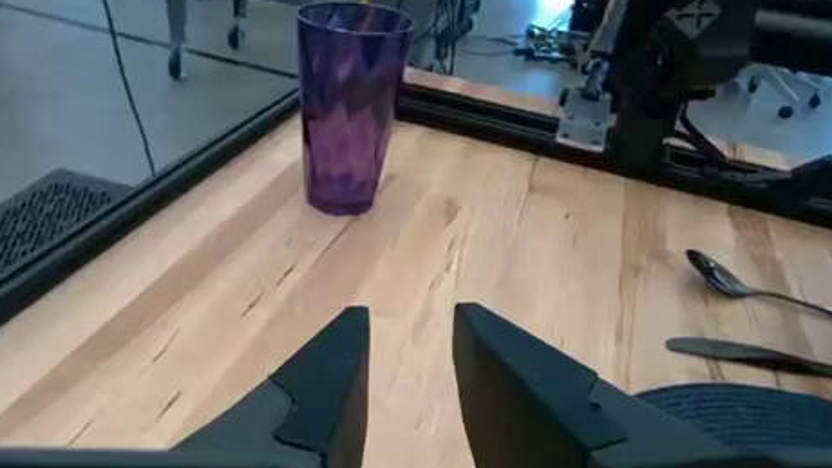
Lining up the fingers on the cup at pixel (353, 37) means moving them 1.7 centimeters to the left and 4.5 centimeters up.
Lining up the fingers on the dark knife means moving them 24.1 centimeters to the right and 16.0 centimeters down.
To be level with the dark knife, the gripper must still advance 25.6 centimeters.
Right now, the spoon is 44.9 centimeters from the gripper tips.
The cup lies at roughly 40.7 centimeters from the camera.
